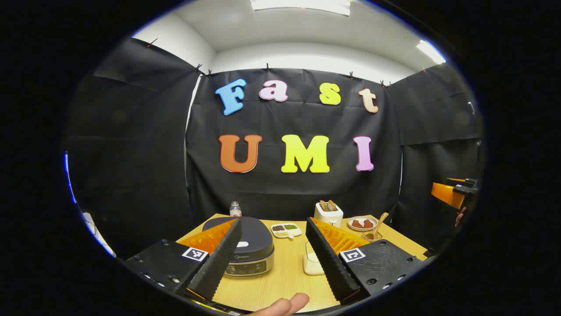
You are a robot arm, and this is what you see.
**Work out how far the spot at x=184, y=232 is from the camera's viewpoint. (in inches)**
The spot at x=184, y=232 appears at a camera distance of 30.9 in.

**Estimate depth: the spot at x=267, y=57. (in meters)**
The camera sees the spot at x=267, y=57 at a depth of 1.070 m.

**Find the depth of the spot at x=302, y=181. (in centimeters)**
Measured from the camera, the spot at x=302, y=181 is 92.7 cm away.

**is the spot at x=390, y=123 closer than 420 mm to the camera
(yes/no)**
No.

